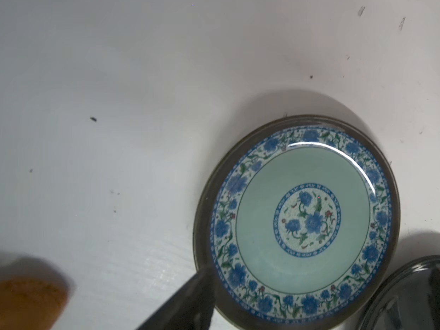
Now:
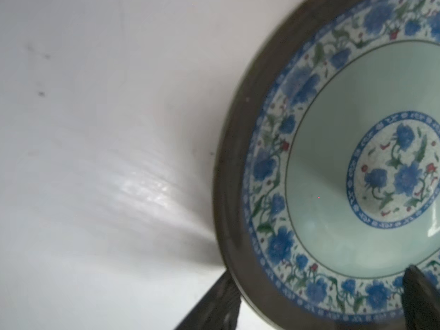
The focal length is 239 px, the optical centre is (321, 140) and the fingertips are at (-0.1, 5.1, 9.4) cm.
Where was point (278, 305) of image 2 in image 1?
[238, 313]
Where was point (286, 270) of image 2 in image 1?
[242, 291]
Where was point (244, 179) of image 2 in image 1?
[210, 237]
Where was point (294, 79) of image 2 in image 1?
[232, 181]
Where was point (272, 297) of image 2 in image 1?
[234, 308]
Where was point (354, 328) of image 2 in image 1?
[293, 328]
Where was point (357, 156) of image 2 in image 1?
[277, 214]
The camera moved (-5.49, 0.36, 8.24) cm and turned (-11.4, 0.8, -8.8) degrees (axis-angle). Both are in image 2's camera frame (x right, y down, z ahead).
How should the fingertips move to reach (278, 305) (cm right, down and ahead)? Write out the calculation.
Same point in image 1: (238, 313)
Lens distortion: small, but non-square pixels can throw off triangulation
Depth ≈ 9.7 cm
Right of the camera ≈ -1.7 cm
Down from the camera ≈ 6.2 cm
From the fingertips = (right, down, depth) - fingertips = (-1.7, 6.2, 9.7) - (-0.1, 5.1, 9.4) = (-1.6, 1.1, 0.3) cm
Would the fingertips close on that exact spot? maybe
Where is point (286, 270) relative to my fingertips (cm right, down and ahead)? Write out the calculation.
Same point in image 1: (242, 291)
Lens distortion: small
With the camera's turn undone = (242, 291) rotated by (11.4, -0.8, 8.8) degrees = (229, 220)
Parallax in x = 229 - 286 = -57 px
Pixels from centre = 229 - 321 = -92 px
Depth = (focal length · move right - pixels from centre · move ahead) / parallax = (239 · (-5.49) - (-92) · 8.24) / (-57) = (-1312.11 - (-758.08)) / (-57) = -554.03 / (-57) = 9.7 cm
Right of the camera ≈ -1.4 cm
Down from the camera ≈ 4.9 cm
From the fingertips = (right, down, depth) - fingertips = (-1.4, 4.9, 9.7) - (-0.1, 5.1, 9.4) = (-1.3, -0.2, 0.3) cm
Would the fingertips close on that exact spot? yes
